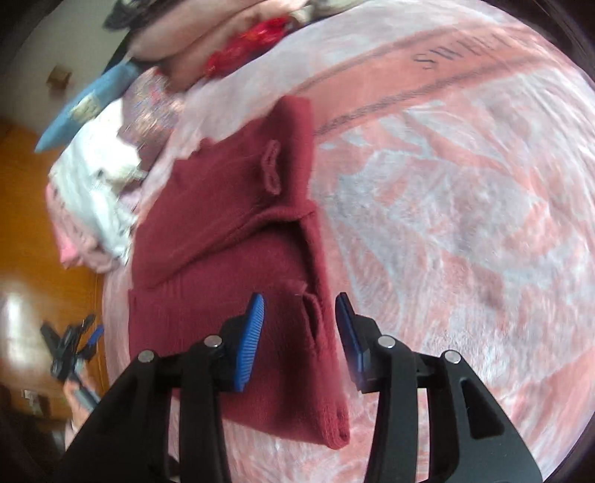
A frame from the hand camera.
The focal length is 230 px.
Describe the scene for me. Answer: A wrist camera looks down at a bed with a pink and white patterned cover, where a dark red garment lies partly folded in front of a black gripper. More fabric items and a blue cushion-like item sit along the far edge of the bed. A brown floor and another black gripper with blue tips are visible on the left.
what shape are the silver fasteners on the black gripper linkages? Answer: They're round.
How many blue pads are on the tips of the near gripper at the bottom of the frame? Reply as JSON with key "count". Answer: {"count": 2}
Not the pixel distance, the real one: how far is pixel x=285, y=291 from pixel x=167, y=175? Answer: Somewhere around 46.9 cm.
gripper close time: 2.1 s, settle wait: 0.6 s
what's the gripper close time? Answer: 2.1 s
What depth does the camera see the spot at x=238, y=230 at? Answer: It's roughly 25.5 cm from the lens.
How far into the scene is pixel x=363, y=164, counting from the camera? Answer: Roughly 20.8 cm.
